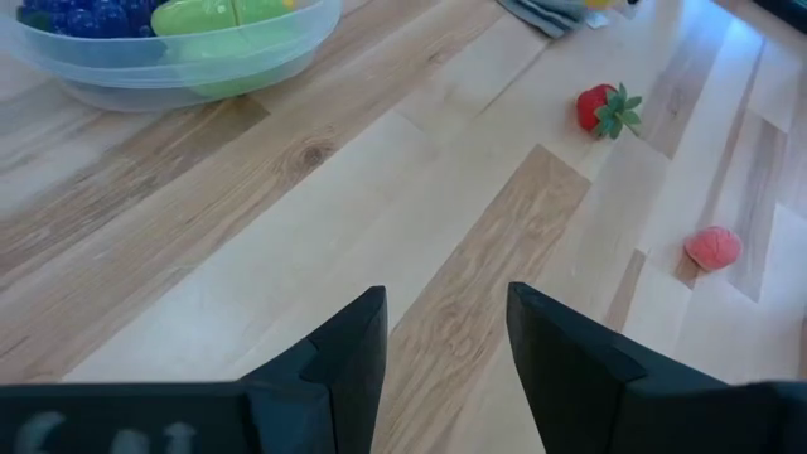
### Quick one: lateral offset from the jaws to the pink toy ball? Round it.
18 cm to the right.

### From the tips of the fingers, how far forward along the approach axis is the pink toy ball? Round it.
14 cm.

